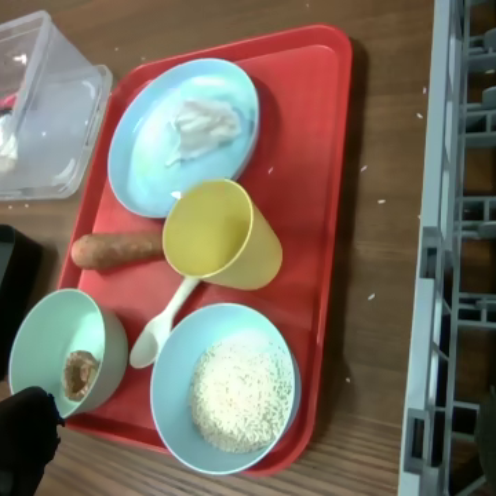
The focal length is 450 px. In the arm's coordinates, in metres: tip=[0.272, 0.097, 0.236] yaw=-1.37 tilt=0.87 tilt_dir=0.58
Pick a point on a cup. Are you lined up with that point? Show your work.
Cup: pixel (221, 243)
Where the gripper would land, going straight down: (408, 417)
Offset right in the image ≈ -0.133 m
Offset up in the image ≈ 0.135 m
Image right, in the arm's axes = (cos(yaw), sin(yaw)) = (cos(-1.37), sin(-1.37)) = (0.199, -0.980)
Image up, in the arm's axes = (-sin(yaw), cos(yaw)) = (0.980, 0.199)
Move = offset right × image right + offset up × image up = -0.133 × (0.199, -0.980) + 0.135 × (0.980, 0.199) = (0.106, 0.157) m
Goal = tip + move = (0.272, 0.097) + (0.106, 0.157) = (0.378, 0.254) m
Length of the move = √(0.106² + 0.157²) = 0.189 m
Lined up (within 0.02 m)? 0.189 ≥ 0.02, so no
